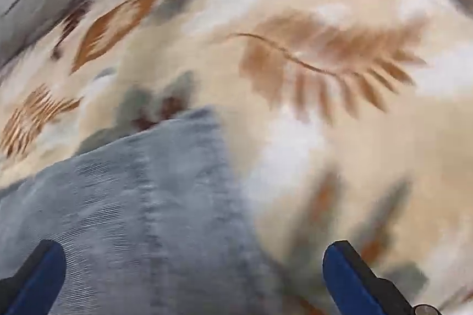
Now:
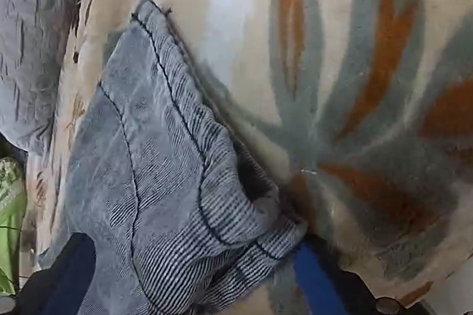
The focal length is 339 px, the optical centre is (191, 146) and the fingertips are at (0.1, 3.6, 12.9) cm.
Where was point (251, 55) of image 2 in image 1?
[283, 216]
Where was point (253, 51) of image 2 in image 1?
[285, 215]
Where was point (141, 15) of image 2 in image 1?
[203, 120]
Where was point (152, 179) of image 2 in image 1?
[173, 256]
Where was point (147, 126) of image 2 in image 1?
[181, 212]
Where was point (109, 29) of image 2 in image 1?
[136, 79]
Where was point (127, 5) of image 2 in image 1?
[162, 69]
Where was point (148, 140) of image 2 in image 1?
[179, 223]
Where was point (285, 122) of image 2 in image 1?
[287, 266]
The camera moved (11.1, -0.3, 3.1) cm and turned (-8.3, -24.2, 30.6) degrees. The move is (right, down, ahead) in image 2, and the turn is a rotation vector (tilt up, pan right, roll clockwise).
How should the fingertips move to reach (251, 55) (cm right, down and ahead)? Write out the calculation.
Match in image 1: (283, 216)
Lens distortion: small
With the camera's turn undone = (283, 216) rotated by (8.3, 24.2, -30.6) degrees = (477, 64)
Parallax in x = 477 − 251 = 226 px
Pixels from centre = 477 − 191 = 286 px
Depth = (focal length × move right − pixels from centre × move ahead) ÷ parallax = (339 × 11.1 − 286 × 3.1) ÷ 226 = (3762.9 − 886.6) ÷ 226 = 2876.3 ÷ 226 = 12.7 cm
Right of the camera ≈ 2.3 cm
Down from the camera ≈ -3.6 cm
From the fingertips = (right, down, depth) − fingertips = (2.3, -3.6, 12.7) − (0.1, 3.6, 12.9) = (2.2, -7.2, -0.2) cm
Between the fingers? no
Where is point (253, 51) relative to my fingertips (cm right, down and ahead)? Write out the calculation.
Match in image 1: (285, 215)
Lens distortion: small
With the camera's turn undone = (285, 215) rotated by (8.3, 24.2, -30.6) degrees = (480, 62)
Parallax in x = 480 − 253 = 227 px
Pixels from centre = 480 − 191 = 289 px
Depth = (focal length × move right − pixels from centre × move ahead) ÷ parallax = (339 × 11.1 − 289 × 3.1) ÷ 227 = (3762.9 − 895.9) ÷ 227 = 2867 ÷ 227 = 12.6 cm
Right of the camera ≈ 2.4 cm
Down from the camera ≈ -3.7 cm
From the fingertips = (right, down, depth) − fingertips = (2.4, -3.7, 12.6) − (0.1, 3.6, 12.9) = (2.3, -7.3, -0.3) cm
Between the fingers? no
